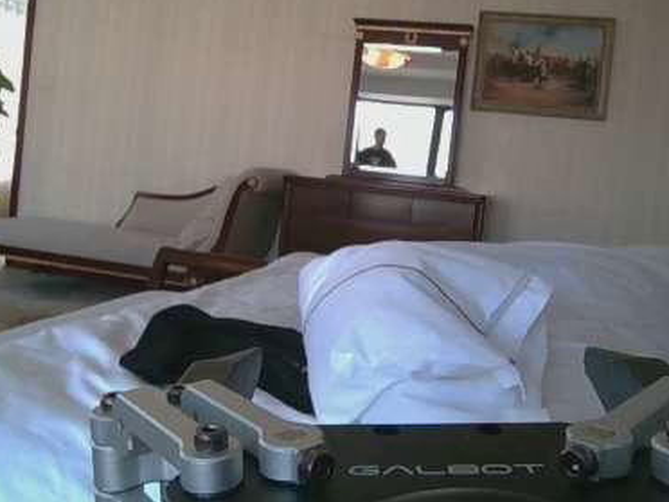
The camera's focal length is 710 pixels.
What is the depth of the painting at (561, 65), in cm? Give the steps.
True size: about 75.6 cm
Endpoints: (479, 58), (608, 69)
Apparent size = sqrt((608 - 479)^2 + (69 - 58)^2) = 129 px
Depth = focal length * true size / apparent size = 710 * 75.6 / 129 = 416.1 cm
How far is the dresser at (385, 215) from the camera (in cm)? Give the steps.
True size: about 112.5 cm
Endpoints: (285, 215), (484, 215)
Apparent size = 484 - 285 = 199 px
Depth = focal length * true size / apparent size = 710 * 112.5 / 199 = 401.4 cm
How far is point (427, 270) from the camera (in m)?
0.946
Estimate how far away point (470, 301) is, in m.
0.939
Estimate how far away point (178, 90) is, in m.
4.669
